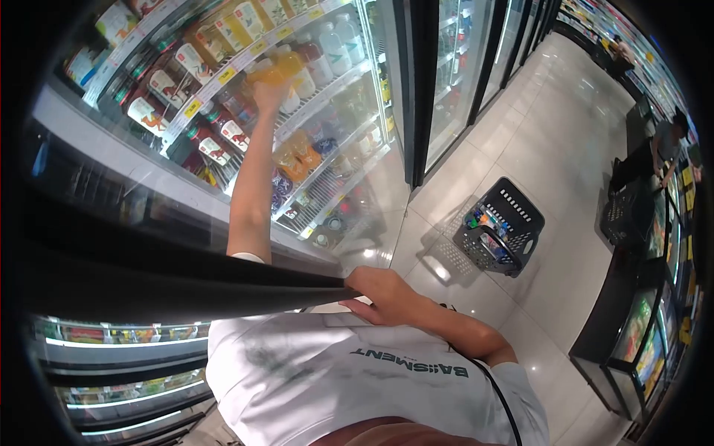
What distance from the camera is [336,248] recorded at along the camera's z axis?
128.0cm

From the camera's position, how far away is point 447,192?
1633 mm

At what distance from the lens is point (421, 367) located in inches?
10.27

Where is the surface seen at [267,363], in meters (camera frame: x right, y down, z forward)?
(-0.099, 0.138, 0.194)

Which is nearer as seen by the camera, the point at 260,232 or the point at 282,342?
the point at 282,342

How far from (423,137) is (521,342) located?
161.0cm

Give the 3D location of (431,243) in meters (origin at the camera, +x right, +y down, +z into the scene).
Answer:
(0.494, 0.085, 1.580)

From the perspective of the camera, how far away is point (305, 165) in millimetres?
822

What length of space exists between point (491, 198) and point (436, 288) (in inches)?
29.08

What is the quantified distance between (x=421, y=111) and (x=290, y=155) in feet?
1.52

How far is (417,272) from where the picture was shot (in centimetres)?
157.1

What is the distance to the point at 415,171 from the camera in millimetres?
1112

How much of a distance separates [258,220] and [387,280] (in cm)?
23.1

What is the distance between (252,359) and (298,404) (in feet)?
0.21

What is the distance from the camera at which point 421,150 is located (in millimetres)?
940

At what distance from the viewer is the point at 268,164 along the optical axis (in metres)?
0.41

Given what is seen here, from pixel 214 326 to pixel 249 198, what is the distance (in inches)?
9.06

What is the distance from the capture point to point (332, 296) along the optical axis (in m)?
0.31

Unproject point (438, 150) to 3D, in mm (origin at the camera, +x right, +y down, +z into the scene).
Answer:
(488, -523, 1348)
